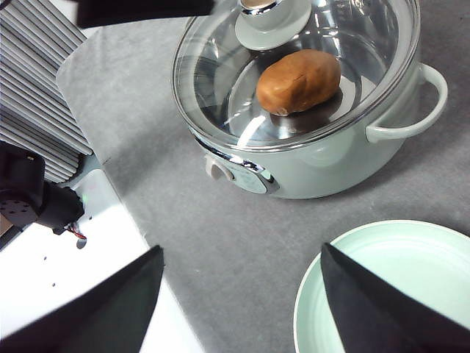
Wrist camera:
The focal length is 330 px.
Along its longest axis, how long is the orange-brown potato at (299, 81)? Report lengths in inches.

3.7 inches.

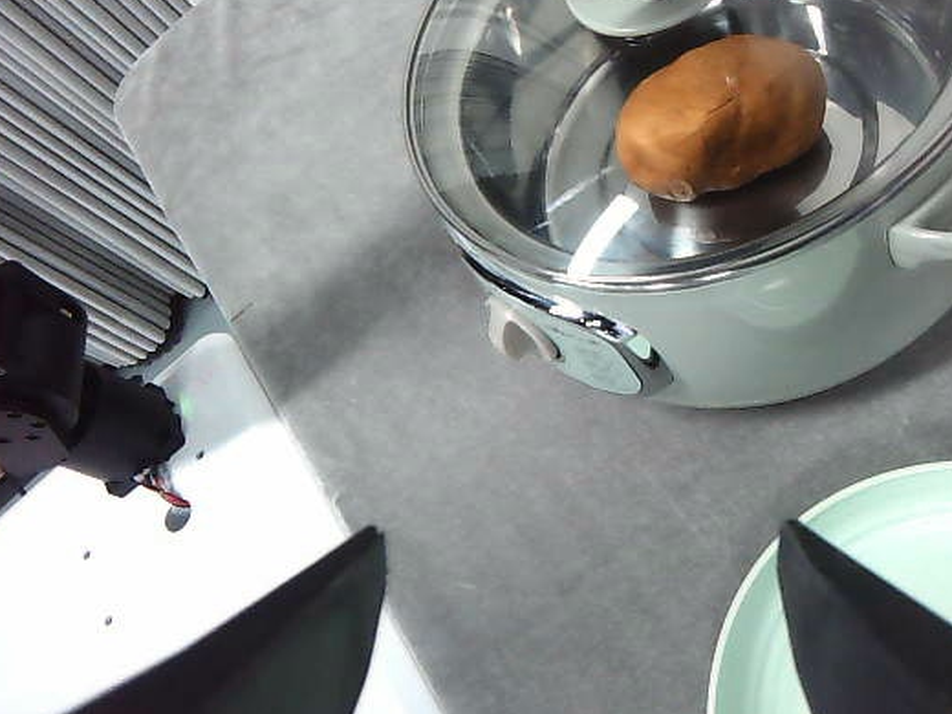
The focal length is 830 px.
Along its longest axis, how long is the potato at (720, 116)? Report lengths in inches.

3.7 inches.

